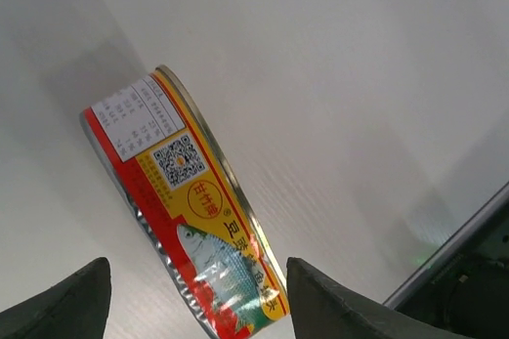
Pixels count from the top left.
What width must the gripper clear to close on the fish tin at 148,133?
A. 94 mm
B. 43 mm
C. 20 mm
B
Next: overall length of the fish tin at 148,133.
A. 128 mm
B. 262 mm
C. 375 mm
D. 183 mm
A
